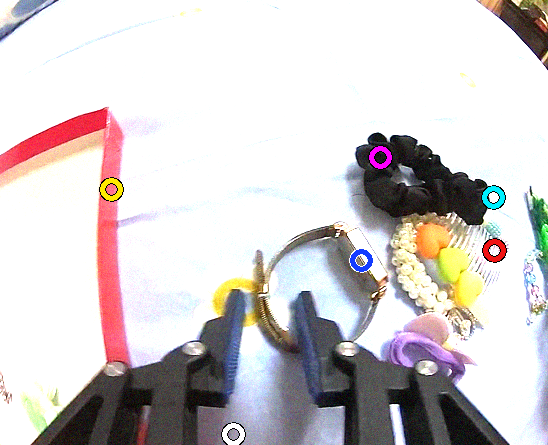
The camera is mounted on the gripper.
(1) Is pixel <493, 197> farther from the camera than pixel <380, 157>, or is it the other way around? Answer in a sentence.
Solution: Comparing pixel <493, 197> with pixel <380, 157>, the object at greater depth is pixel <493, 197>.
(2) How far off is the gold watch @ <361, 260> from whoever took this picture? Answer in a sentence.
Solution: The distance between the camera and the gold watch @ <361, 260> comes out to 0.116 metres.
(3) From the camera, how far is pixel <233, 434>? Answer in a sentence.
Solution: The estimated depth of pixel <233, 434> from the camera is 0.094 metres.
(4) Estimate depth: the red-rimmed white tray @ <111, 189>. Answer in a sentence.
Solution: Measured from the camera, the red-rimmed white tray @ <111, 189> is 0.128 metres away.
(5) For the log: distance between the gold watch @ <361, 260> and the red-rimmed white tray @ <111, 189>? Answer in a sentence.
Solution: From the gold watch @ <361, 260> to the red-rimmed white tray @ <111, 189> it is 0.136 metres.
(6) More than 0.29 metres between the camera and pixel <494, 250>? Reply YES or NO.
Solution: NO.
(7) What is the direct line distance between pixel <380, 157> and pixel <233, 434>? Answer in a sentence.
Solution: Pixel <233, 434> lies at a distance from pixel <380, 157> of about 0.161 metres.
